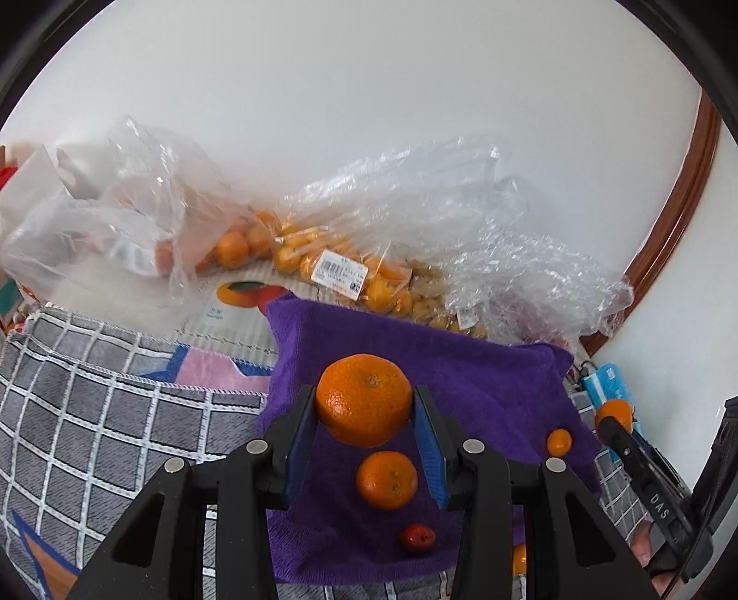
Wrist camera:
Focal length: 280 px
What's the extra depth of the surface at (142, 474) beyond the orange at (365, 399)? Report lengths in cm.
I'd say 2.2 centimeters.
Report the depth value at the red fruit at (416, 537). Report lengths in cm.
About 14.2 centimeters from the camera.
What depth does the camera see the surface at (523, 315) at? Report lengths in cm.
About 32.4 centimeters from the camera.
camera distance: the surface at (202, 416) less than the surface at (266, 353)? Return a boolean.
true
Need the closer of the surface at (515, 345) and the surface at (253, 349) to the camera.
The surface at (253, 349) is nearer the lens.
The surface at (455, 150) — depth? Report lengths in cm.
Roughly 23.1 centimeters.
